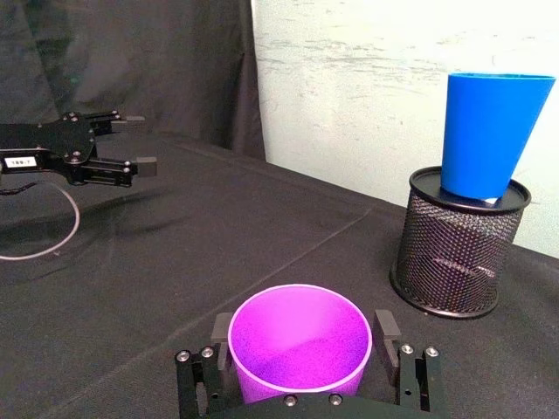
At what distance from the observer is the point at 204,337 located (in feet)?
0.827

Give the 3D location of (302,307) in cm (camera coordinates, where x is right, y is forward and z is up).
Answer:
(1.1, 16.5, -4.7)

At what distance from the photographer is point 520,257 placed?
34.2cm

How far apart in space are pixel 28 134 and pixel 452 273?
0.376 meters

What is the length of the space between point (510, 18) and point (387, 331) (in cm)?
59.1

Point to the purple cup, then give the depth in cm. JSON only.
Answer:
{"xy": [299, 349], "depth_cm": 16.9}

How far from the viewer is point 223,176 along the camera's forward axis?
1.812 feet

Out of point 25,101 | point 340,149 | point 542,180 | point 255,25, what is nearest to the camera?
point 542,180

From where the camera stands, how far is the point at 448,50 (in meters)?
0.594

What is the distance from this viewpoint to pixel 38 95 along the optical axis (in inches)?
24.89

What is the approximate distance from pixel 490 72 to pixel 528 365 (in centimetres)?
49.9

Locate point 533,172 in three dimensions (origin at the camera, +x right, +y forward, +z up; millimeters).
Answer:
(417, 559, 62)

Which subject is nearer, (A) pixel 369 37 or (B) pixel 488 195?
(B) pixel 488 195

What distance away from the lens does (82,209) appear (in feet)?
1.464

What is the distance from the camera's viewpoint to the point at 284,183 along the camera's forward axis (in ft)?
1.719

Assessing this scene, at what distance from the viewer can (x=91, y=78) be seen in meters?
0.688

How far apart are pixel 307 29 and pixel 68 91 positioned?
1.744ft

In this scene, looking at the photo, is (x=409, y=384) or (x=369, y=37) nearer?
(x=409, y=384)
